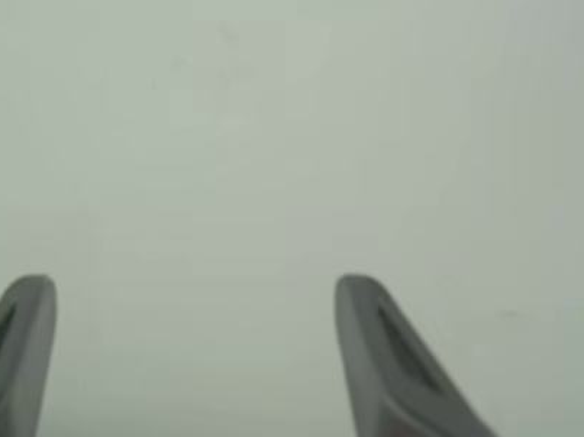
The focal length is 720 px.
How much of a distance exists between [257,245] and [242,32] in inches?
7.04

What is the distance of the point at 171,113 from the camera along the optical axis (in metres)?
0.61

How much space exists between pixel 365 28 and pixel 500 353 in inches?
11.52

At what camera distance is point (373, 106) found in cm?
59.0

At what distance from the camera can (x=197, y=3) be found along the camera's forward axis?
585 mm

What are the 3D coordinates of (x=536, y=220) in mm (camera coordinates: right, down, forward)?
(192, 2, 598)

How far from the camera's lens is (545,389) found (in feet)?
2.06

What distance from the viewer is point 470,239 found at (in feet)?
1.99

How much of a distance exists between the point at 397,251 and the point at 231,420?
0.22 m

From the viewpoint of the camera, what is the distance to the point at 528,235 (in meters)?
0.60

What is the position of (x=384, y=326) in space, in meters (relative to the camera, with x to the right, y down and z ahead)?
(0.012, 0.015, 0.100)

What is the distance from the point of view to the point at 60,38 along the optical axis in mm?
601

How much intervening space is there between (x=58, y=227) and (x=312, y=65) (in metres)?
0.27

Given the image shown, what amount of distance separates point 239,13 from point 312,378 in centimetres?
32.3

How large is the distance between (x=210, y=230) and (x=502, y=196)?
0.788 ft

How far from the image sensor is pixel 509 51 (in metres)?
0.57

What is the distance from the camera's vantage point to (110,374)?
0.66 metres

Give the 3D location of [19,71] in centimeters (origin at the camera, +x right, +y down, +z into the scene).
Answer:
(-24.1, -13.2, 61.1)
